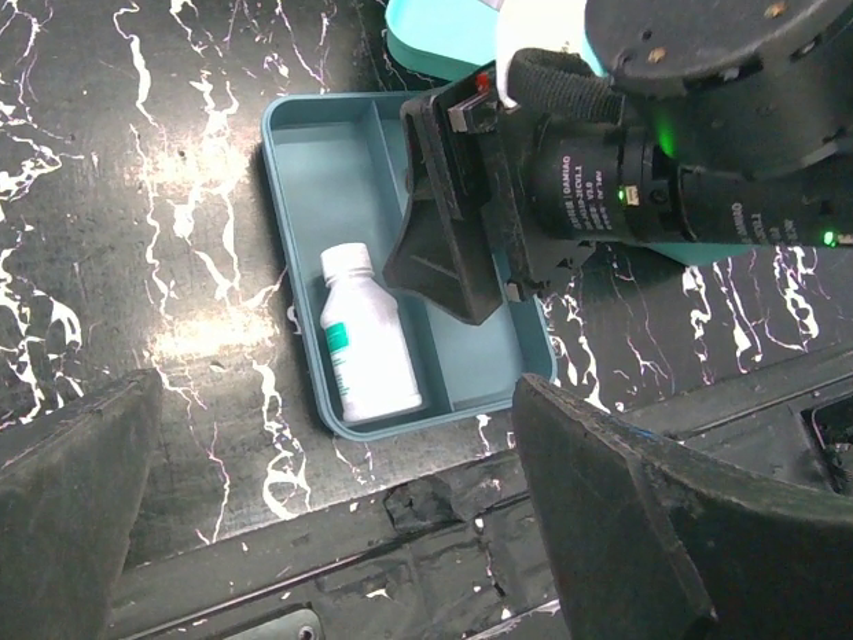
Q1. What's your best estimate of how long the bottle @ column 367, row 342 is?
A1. 0.101 m

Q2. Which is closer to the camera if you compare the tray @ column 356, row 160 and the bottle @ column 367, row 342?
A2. the bottle

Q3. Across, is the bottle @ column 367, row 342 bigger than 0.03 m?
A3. yes

